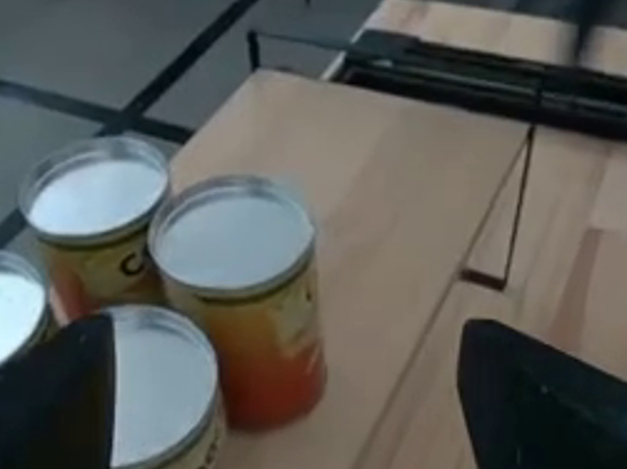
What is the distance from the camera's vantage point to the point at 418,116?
0.540 m

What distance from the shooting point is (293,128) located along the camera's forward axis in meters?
0.538

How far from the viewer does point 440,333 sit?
598mm

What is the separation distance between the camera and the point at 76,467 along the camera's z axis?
8.5cm

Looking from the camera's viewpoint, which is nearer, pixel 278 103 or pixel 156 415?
pixel 156 415

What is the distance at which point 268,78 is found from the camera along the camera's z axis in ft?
1.914

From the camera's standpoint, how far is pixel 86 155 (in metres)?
0.365

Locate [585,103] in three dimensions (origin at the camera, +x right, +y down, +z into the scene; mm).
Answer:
(247, -121, 768)

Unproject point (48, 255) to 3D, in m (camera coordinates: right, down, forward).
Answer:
(-0.115, 0.009, 0.342)

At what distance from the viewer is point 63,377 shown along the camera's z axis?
0.268 ft

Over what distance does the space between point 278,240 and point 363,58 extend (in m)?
0.545

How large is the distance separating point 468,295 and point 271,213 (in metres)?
0.322

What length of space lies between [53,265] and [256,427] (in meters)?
0.116

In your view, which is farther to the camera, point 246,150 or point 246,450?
point 246,150

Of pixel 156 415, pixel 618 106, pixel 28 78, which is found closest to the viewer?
pixel 156 415

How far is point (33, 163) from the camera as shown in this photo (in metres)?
2.133

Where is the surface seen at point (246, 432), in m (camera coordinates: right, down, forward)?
(-0.032, 0.090, 0.368)

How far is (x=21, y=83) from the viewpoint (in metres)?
2.406

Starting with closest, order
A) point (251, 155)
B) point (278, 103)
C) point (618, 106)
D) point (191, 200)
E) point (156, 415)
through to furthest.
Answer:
point (156, 415)
point (191, 200)
point (251, 155)
point (278, 103)
point (618, 106)

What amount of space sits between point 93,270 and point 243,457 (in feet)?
0.350

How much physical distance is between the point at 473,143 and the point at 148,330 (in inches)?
11.43
